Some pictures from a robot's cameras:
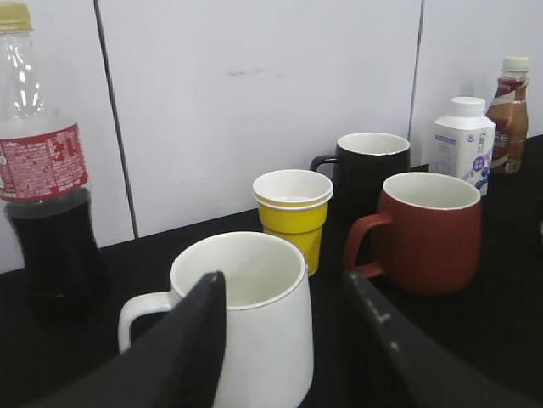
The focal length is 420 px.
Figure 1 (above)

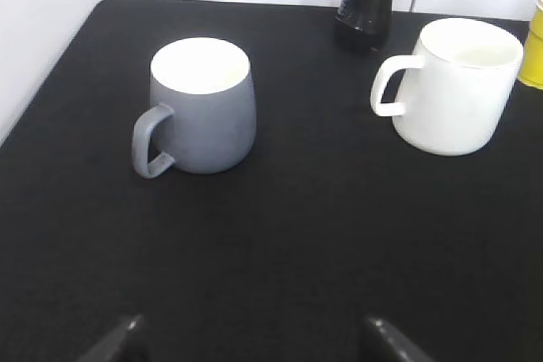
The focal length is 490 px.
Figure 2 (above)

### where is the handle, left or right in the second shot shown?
left

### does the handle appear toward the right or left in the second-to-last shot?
right

